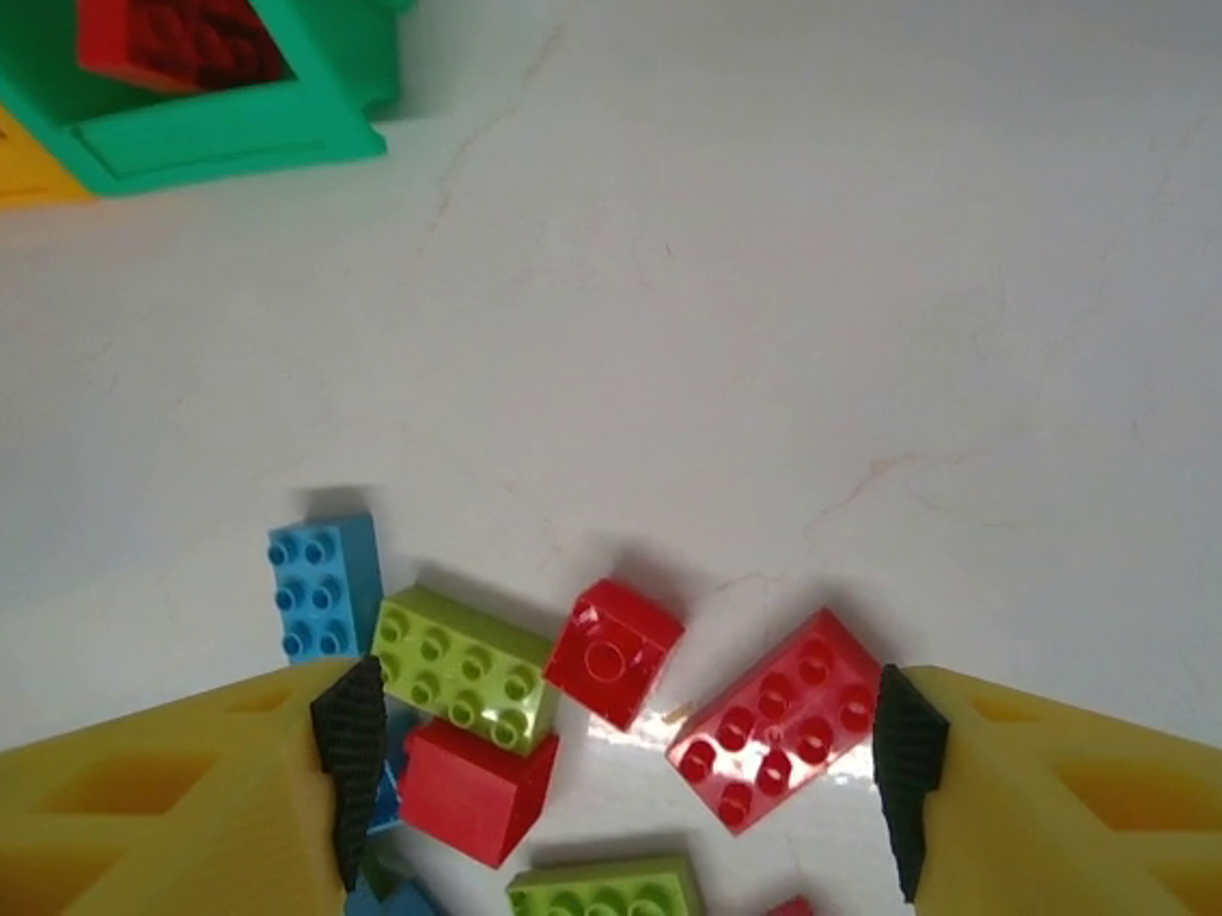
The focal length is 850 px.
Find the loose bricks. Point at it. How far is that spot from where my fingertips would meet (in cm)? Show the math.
Where the fingertips would meet: pixel (630, 701), depth ≈ 9.4 cm
Loose bricks: pixel (772, 720), depth ≈ 24.0 cm
Forward = object depth - fingertip depth = 24.0 - 9.4 = 14.6 cm
Right of the fingertips ≈ 4.2 cm
Down from the fingertips ≈ 5.8 cm
Distance = sqrt(forward^2 + right^2 + down^2) = sqrt(14.6^2 + 4.2^2 + 5.8^2) = 16.3 cm
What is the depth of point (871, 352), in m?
0.241
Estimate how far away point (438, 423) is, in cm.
29.3
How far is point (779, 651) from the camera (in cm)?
24.6
